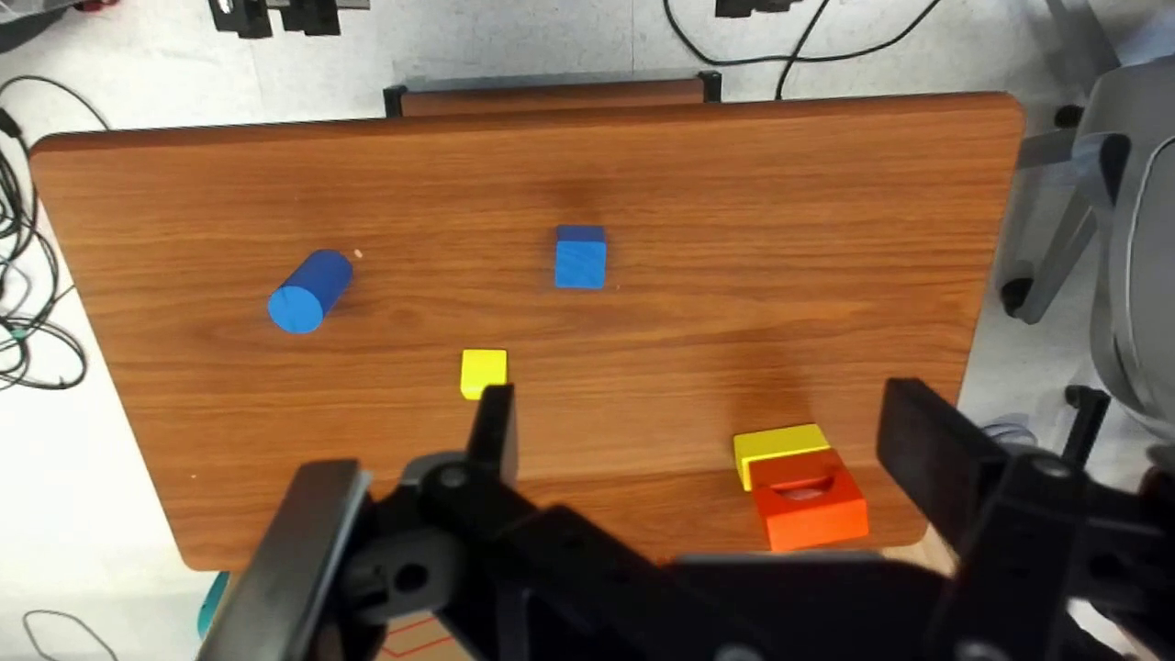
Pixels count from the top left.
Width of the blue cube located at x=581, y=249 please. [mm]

Approximately 29 mm

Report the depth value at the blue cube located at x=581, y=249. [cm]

Approximately 38.9 cm

